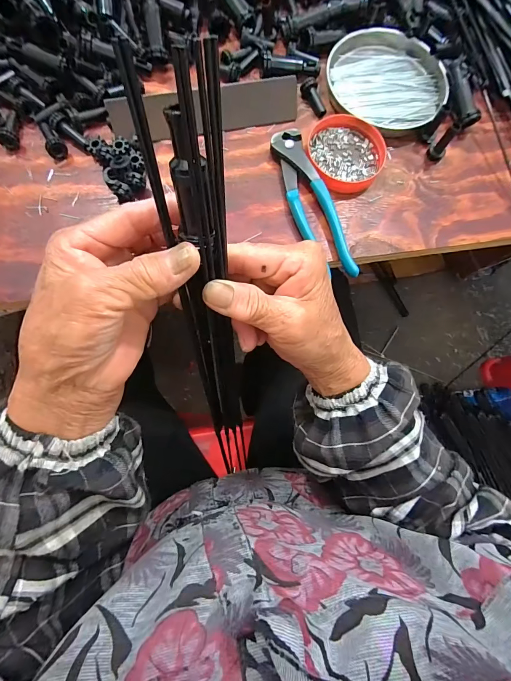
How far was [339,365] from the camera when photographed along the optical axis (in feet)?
0.787

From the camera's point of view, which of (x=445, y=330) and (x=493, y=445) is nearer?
(x=493, y=445)

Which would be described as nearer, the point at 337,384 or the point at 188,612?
the point at 188,612

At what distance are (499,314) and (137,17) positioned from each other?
140.9 cm

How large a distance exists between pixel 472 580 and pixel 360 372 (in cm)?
13.6

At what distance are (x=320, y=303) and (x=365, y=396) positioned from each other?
8.7cm

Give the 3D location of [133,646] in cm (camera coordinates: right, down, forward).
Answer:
(-6.2, 15.6, 16.7)

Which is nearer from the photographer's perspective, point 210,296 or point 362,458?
point 210,296

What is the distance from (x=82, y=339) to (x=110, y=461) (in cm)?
9.0

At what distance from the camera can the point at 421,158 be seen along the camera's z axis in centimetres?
36.7

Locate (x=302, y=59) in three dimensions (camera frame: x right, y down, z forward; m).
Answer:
(0.052, -0.311, 0.364)

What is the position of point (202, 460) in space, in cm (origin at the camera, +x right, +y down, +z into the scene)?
(-8.5, 19.3, 52.7)

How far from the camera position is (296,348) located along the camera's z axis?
20.9 cm

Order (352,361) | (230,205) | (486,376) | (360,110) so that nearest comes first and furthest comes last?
(352,361)
(230,205)
(360,110)
(486,376)

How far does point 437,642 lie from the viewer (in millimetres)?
158

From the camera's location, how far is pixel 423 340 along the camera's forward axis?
1181mm

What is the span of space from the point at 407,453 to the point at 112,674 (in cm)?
22.4

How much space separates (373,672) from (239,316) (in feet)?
0.605

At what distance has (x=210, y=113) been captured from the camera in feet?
0.443

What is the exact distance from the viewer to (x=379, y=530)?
253 millimetres

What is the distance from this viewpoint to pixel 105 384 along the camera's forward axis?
0.194 m

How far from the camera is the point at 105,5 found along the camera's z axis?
0.344 metres

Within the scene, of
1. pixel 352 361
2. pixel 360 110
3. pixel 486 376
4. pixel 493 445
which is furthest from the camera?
pixel 486 376
